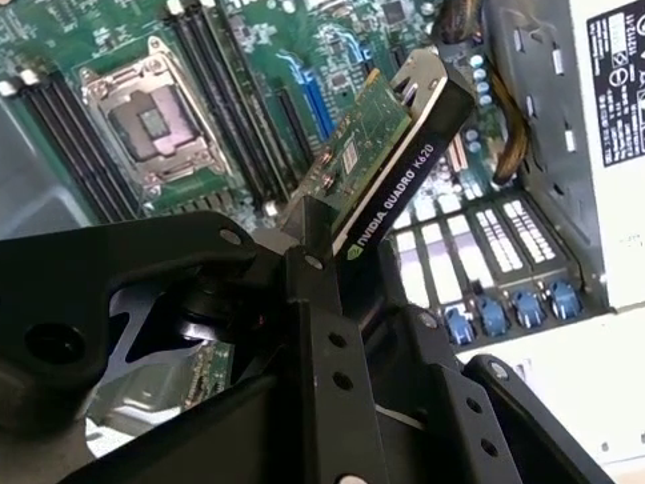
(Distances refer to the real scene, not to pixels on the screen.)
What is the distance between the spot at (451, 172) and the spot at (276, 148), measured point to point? Approximately 0.129 m
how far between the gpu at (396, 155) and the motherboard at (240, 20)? Approximately 0.258 m
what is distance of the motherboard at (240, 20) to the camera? Approximately 0.347 m
